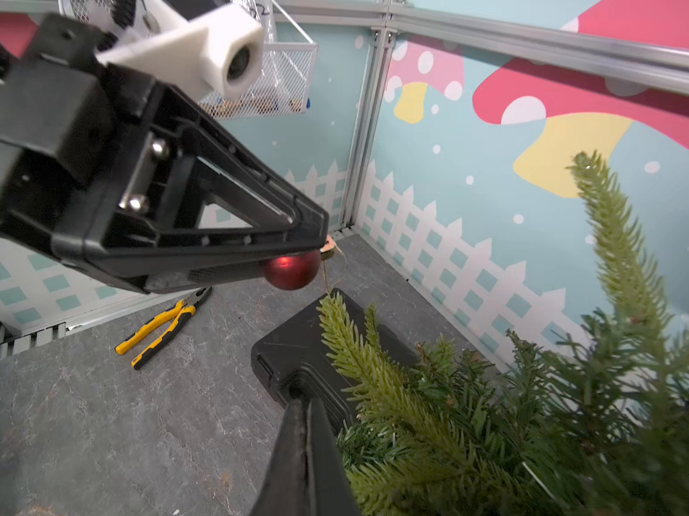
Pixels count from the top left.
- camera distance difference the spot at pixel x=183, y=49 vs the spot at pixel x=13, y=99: 5.9cm.
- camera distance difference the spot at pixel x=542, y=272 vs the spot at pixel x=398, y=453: 33.7cm.
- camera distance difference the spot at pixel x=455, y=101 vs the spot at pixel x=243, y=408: 10.4cm.
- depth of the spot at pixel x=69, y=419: 36.1cm.
